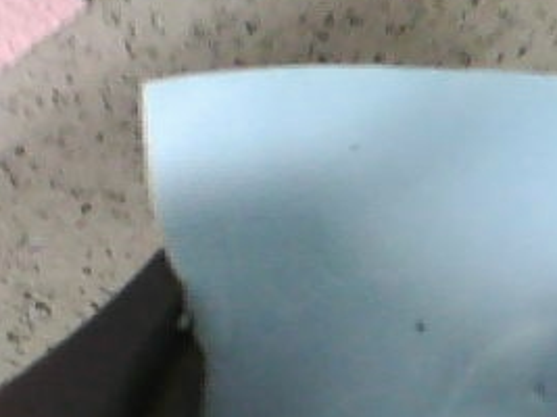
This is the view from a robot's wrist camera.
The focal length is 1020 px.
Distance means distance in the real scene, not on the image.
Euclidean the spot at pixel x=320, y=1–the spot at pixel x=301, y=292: 14 cm.
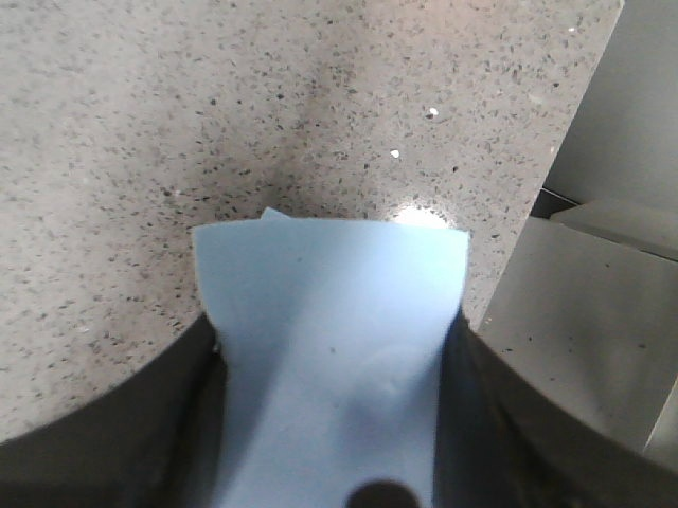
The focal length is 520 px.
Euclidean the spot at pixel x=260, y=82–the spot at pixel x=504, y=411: 19 cm.
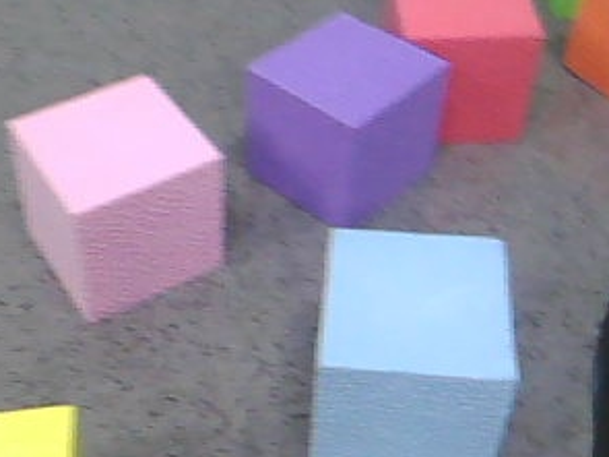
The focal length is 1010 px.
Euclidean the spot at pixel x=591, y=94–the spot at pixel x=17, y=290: 29 cm.
